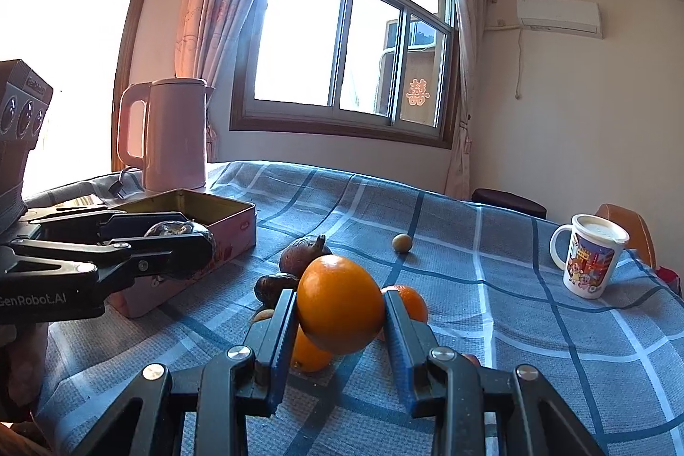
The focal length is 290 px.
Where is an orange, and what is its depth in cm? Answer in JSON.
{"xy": [340, 303], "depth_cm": 10.0}
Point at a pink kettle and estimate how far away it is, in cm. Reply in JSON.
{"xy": [170, 139], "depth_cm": 46.2}
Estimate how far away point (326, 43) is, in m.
1.44
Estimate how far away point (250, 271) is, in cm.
28.8
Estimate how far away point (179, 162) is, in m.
0.48
